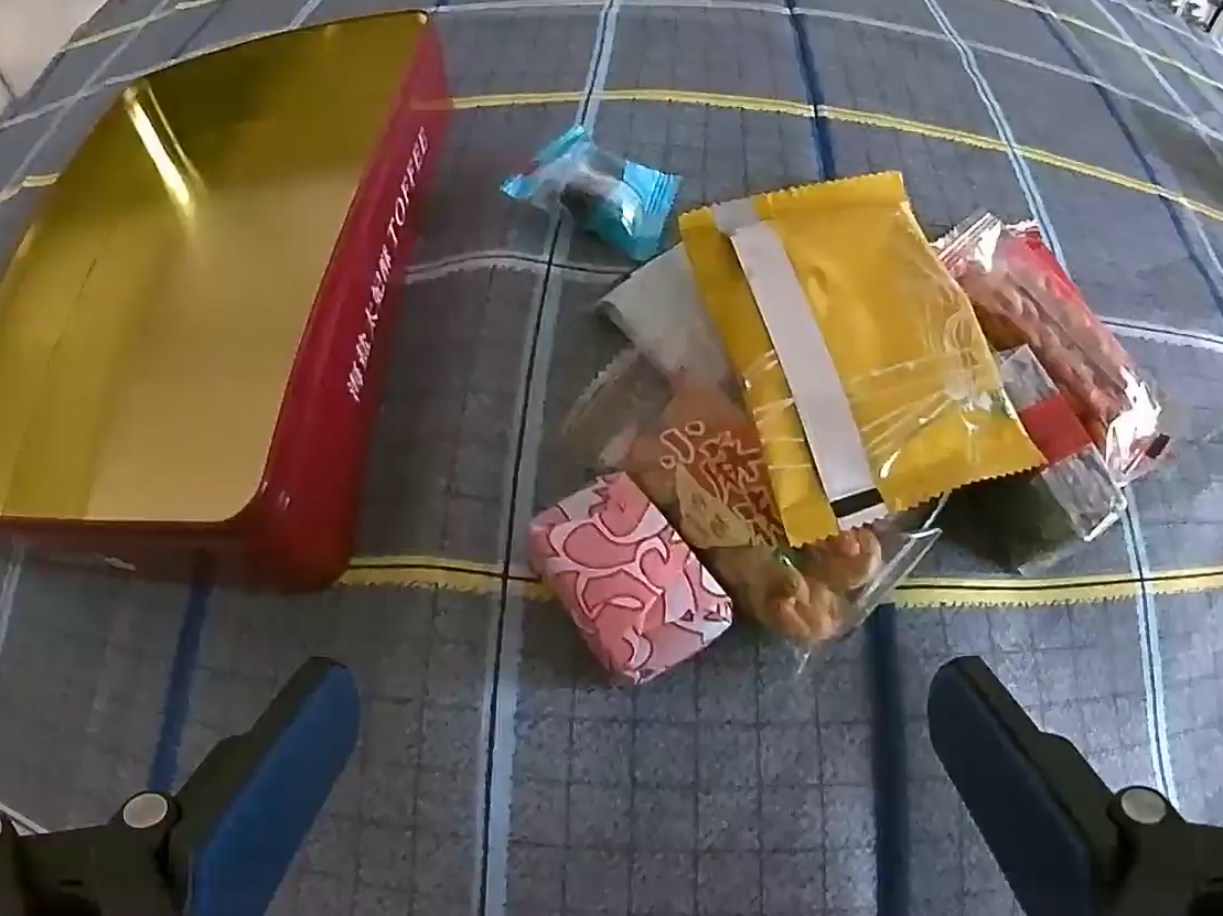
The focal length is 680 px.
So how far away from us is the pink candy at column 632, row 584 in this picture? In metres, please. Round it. ~0.16 m
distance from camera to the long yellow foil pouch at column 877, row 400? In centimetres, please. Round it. ~16 cm
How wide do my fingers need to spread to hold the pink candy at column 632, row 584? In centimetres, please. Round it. ~3 cm
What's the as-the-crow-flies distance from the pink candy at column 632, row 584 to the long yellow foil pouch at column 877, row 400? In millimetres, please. ~73 mm
